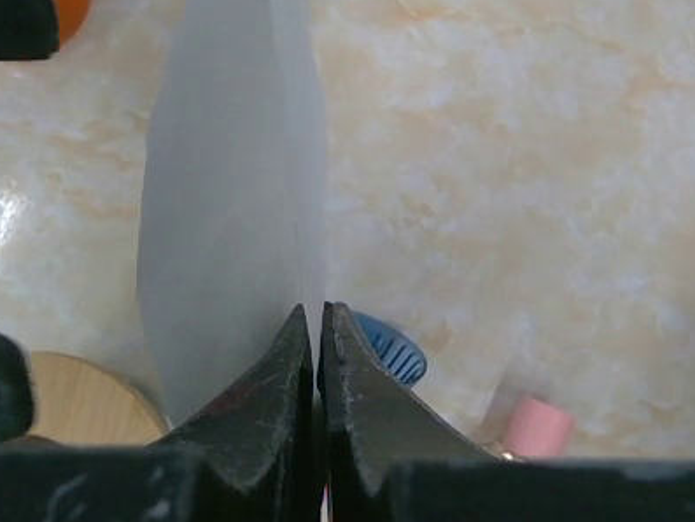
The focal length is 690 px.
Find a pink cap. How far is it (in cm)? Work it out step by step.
Location: (540, 428)
Endpoints: (510, 420), (566, 444)
Size in pixels = √((566 - 510)² + (444 - 420)²) = 61 px
Real size ≈ 3.1 cm
Depth = focal length · real size / size in pixels = 690 · 3.1 / 61 = 35.1 cm
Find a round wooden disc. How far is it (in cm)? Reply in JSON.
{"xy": [84, 405], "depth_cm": 24.6}
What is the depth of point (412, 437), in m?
0.079
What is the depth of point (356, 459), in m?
0.068
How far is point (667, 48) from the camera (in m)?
0.442
